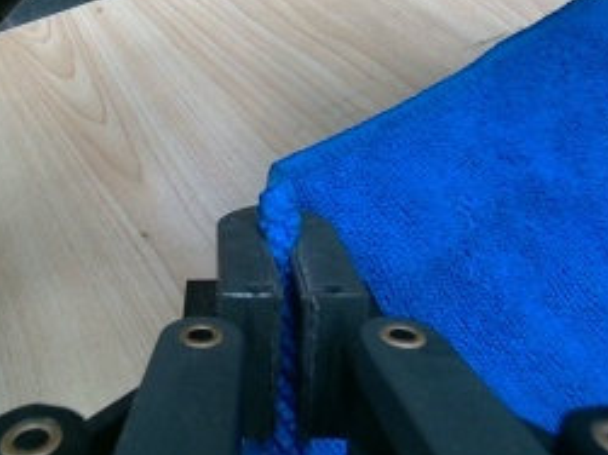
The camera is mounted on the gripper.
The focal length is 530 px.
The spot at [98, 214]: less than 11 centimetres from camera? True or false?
false
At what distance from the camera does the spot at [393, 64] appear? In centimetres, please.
26.2
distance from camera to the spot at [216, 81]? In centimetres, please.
24.7
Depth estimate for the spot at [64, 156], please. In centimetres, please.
21.2
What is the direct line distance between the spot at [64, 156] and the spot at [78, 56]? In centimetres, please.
7.1
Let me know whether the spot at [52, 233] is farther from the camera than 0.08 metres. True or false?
true
